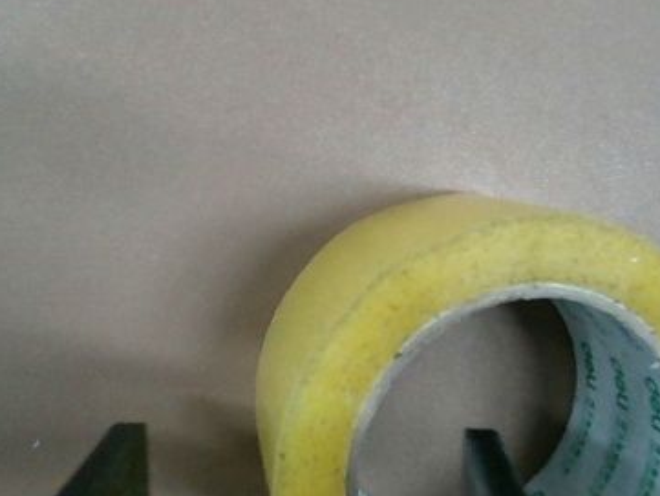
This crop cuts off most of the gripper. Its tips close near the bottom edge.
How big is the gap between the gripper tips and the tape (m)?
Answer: 0.084 m.
